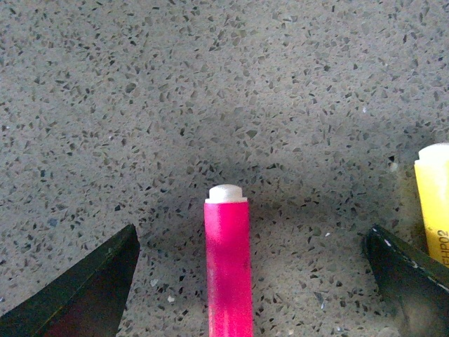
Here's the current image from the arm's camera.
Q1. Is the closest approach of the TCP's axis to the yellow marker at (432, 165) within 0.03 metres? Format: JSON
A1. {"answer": false}

